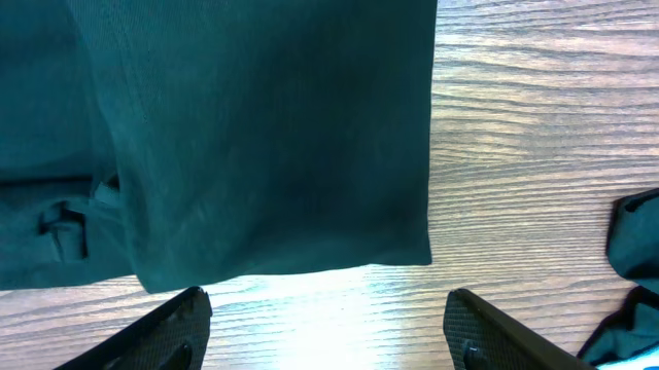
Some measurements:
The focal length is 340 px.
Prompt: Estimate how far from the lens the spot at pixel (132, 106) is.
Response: 0.179 meters

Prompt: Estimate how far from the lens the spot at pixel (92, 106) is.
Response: 0.185 meters

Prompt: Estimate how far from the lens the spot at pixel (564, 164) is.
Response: 0.199 meters

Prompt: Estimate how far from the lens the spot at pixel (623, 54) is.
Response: 0.173 meters

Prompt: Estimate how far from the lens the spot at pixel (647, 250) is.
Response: 0.221 meters

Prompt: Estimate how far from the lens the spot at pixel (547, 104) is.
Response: 0.184 meters

